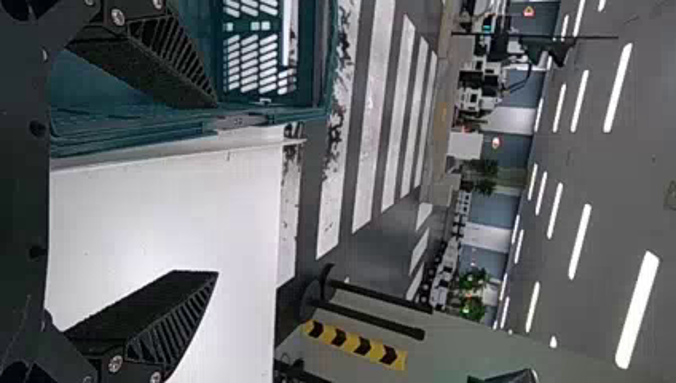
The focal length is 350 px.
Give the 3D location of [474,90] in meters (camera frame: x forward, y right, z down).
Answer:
(8.303, 3.280, -2.407)

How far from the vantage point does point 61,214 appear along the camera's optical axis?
305 millimetres

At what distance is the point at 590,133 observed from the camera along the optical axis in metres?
6.035

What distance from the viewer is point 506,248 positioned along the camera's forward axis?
43.499 ft

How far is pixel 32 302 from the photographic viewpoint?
123mm

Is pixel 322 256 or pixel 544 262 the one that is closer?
pixel 322 256

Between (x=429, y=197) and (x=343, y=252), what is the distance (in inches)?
150.59

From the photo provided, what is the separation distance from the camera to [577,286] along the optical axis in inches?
204.35

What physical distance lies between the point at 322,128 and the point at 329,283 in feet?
4.336

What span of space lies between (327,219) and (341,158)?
0.505 meters

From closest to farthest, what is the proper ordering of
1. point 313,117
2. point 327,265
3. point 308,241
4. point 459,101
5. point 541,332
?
1. point 313,117
2. point 308,241
3. point 327,265
4. point 541,332
5. point 459,101

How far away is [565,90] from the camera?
8.783m

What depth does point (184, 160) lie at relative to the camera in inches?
16.57

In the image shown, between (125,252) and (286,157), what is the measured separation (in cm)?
169.0

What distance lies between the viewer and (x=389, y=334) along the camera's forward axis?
2.581m

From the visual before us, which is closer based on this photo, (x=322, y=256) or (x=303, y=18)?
(x=303, y=18)

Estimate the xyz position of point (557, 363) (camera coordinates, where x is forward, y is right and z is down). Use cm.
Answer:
(245.6, 157.1, 124.3)

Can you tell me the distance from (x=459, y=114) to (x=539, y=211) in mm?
3433

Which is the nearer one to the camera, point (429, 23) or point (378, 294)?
point (378, 294)

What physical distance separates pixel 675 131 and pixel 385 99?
280.2cm

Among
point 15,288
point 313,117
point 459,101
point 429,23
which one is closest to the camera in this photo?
point 15,288

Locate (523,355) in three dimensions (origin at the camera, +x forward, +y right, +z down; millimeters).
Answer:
(2516, 1362, 1214)

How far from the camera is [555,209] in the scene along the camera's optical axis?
24.702ft
